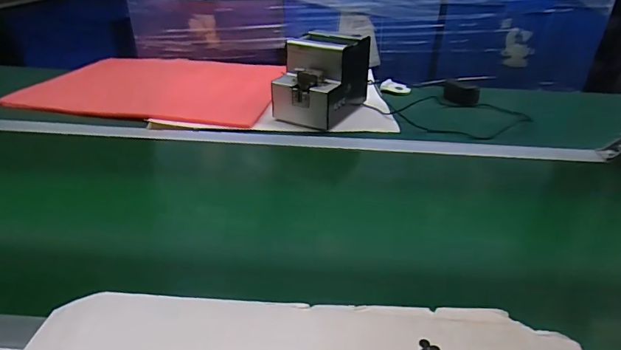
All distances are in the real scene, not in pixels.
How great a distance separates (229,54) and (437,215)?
722 mm

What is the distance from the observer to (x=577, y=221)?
906 millimetres

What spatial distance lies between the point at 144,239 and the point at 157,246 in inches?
1.82

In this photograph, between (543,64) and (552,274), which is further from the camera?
(543,64)

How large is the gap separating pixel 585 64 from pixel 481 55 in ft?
0.91

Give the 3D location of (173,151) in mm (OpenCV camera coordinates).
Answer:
(-406, -71, 1266)

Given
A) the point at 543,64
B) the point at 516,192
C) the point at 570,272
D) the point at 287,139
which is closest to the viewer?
the point at 287,139

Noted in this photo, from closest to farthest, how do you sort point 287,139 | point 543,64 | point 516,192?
1. point 287,139
2. point 516,192
3. point 543,64

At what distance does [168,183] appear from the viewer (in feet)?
4.26

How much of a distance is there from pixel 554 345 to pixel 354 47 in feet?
1.94

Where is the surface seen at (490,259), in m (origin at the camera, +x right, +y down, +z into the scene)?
(0.452, 0.212, 1.068)

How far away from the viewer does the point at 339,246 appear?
1.30 meters

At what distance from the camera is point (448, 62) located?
1161 millimetres

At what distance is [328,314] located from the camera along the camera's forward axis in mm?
416

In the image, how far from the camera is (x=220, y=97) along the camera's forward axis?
117.3cm

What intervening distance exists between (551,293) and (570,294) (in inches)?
1.61

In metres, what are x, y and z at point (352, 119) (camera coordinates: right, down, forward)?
(0.084, -0.113, 0.864)

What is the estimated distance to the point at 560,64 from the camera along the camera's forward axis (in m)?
1.16

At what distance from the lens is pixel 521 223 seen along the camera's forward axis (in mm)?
1012

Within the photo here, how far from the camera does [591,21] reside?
3.570ft

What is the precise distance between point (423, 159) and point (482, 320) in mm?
807

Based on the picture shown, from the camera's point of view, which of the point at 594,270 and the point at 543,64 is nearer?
the point at 594,270
